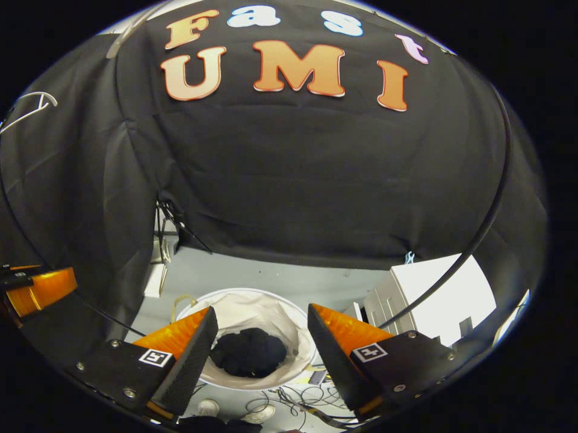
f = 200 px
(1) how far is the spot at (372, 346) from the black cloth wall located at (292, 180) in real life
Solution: Around 93.7 cm, point to point.
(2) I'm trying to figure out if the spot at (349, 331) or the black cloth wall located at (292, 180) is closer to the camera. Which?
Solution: The spot at (349, 331), I think.
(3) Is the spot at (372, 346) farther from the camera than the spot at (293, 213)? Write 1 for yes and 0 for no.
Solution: 0
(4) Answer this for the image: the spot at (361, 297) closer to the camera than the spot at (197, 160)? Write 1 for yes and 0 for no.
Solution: 0
